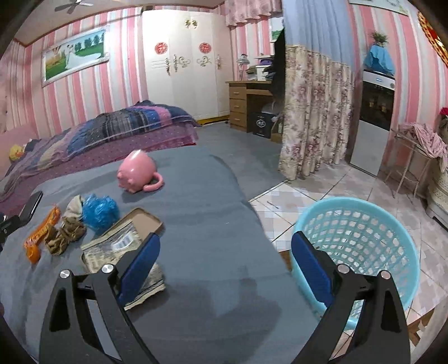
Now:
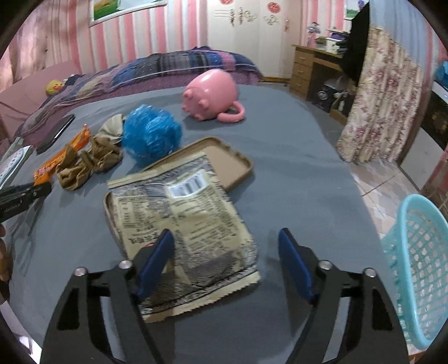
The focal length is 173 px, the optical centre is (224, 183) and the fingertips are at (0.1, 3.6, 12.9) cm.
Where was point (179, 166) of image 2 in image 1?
[118, 231]
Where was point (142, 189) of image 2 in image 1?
[100, 248]
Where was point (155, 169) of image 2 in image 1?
[105, 235]
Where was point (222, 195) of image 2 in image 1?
[140, 244]
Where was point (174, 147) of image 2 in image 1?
[116, 219]
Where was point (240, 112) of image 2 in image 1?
[159, 181]
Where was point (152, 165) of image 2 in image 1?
[104, 233]
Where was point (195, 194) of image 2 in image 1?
[127, 246]
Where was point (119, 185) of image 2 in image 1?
[87, 247]
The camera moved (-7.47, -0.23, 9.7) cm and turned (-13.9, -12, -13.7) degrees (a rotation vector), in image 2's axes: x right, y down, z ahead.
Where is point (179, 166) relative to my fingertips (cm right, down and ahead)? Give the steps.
Same point in image 1: (118, 231)
Lens distortion: too large to triangulate
Estimated depth ≈ 15.6 cm
Right of the camera ≈ -4.2 cm
Down from the camera ≈ -1.6 cm
Offset = (right, down, depth) - fingertips = (-4.2, -1.6, 15.6) - (0.1, 3.6, 12.9) = (-4.3, -5.2, 2.7) cm
Between the fingers? no
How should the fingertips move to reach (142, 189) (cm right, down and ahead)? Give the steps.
Same point in image 1: (100, 248)
Lens distortion: too large to triangulate
Estimated depth ≈ 13.7 cm
Right of the camera ≈ -7.1 cm
Down from the camera ≈ 0.5 cm
Offset = (right, down, depth) - fingertips = (-7.1, 0.5, 13.7) - (0.1, 3.6, 12.9) = (-7.2, -3.1, 0.8) cm
Between the fingers? no
